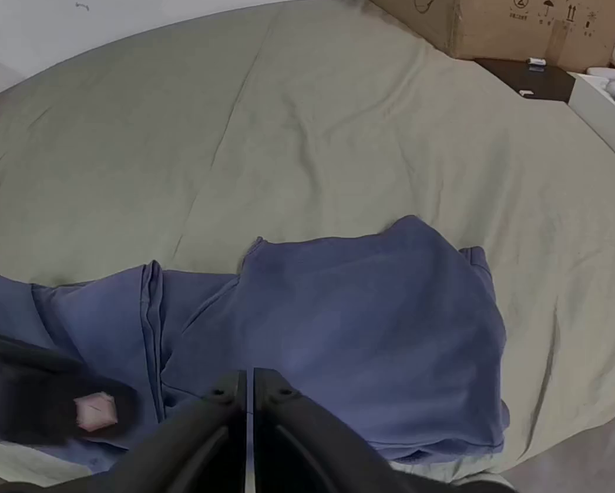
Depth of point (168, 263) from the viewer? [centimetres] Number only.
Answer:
28.3
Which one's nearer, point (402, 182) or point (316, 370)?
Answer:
point (316, 370)
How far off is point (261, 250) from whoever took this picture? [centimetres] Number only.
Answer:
25.9
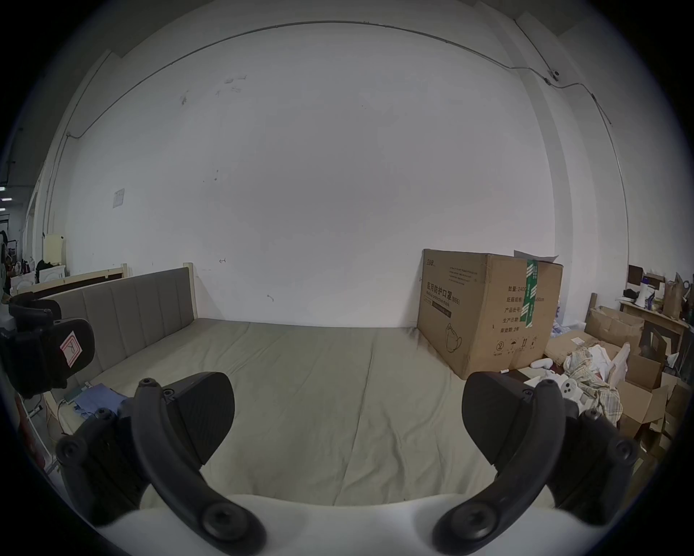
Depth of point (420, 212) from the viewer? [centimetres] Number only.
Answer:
115.4
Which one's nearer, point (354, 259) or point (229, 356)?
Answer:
point (229, 356)
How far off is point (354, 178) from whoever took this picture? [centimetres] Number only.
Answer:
111.5
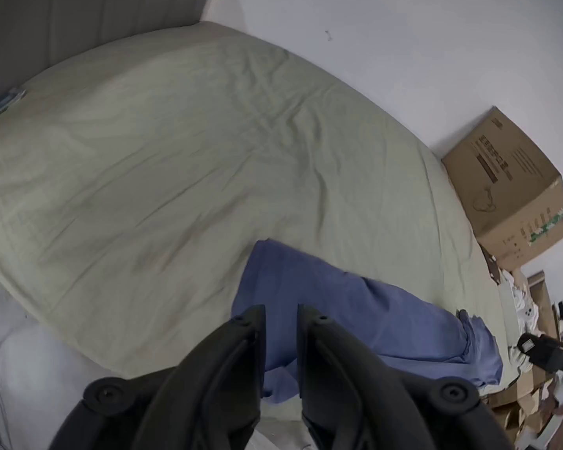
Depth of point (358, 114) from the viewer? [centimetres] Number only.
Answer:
68.2
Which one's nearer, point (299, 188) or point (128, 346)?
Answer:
point (128, 346)
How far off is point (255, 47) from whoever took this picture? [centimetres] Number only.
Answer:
67.2
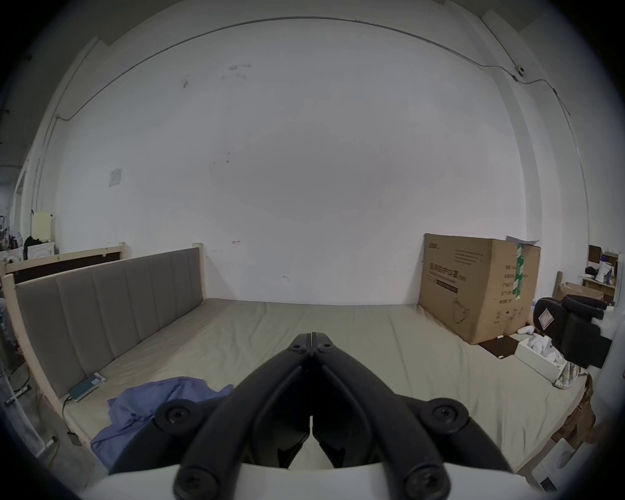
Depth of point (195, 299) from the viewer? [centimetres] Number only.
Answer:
105.9
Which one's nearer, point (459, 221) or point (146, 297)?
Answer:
point (146, 297)
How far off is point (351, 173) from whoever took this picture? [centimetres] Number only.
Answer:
116.0
